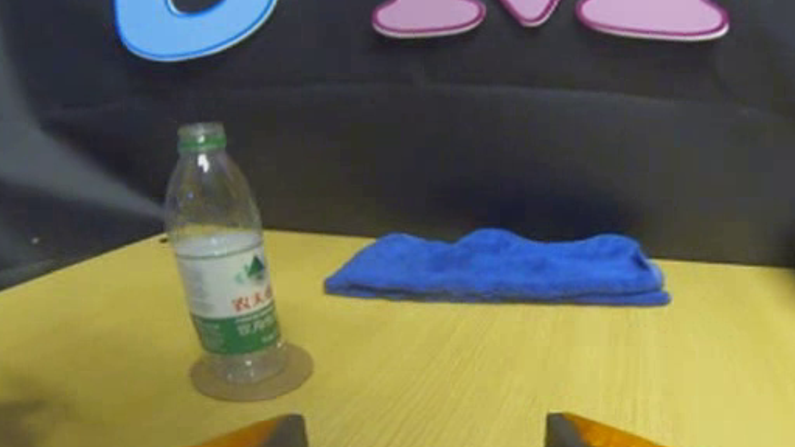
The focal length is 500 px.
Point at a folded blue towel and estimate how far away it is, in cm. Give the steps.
Pixel: (500, 267)
Endpoints: (344, 263), (660, 270)
Apparent size = √((660 − 344)² + (270 − 263)²) = 316 px
Actual size ≈ 33.4 cm
Distance = focal length × actual size ÷ apparent size = 500 × 33.4 ÷ 316 = 52.8 cm
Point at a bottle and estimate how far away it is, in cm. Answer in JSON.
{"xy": [224, 273], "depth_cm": 30.9}
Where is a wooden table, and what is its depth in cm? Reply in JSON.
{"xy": [767, 405], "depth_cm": 28.0}
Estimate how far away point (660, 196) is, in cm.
52.8
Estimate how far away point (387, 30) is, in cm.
50.7
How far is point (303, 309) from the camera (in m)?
0.473
